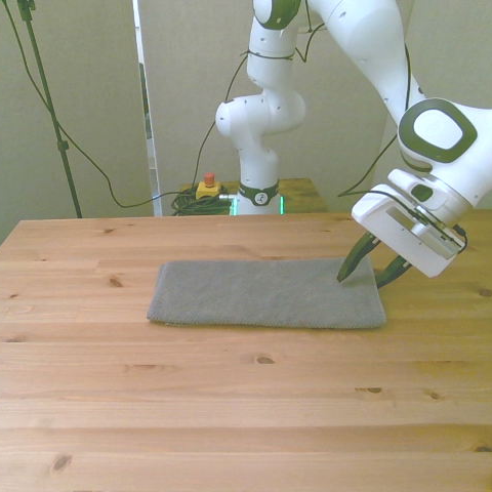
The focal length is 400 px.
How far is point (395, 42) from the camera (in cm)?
68.5
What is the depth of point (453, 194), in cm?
60.1
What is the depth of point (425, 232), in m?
0.654
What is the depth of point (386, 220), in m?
0.640
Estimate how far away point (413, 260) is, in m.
0.677
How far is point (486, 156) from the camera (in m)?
0.579
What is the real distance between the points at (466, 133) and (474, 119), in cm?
3.1
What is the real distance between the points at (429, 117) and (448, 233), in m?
0.189
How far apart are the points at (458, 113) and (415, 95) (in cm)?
15.3
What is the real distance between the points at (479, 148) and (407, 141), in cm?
9.5
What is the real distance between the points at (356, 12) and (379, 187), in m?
0.290
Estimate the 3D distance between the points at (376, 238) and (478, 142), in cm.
19.5
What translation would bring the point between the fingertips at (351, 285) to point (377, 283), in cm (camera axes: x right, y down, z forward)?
4.4, -0.4, -0.9
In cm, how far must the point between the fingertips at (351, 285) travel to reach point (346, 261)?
5.1
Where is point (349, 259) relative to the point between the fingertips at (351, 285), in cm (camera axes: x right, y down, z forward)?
-1.4, -4.7, -2.7
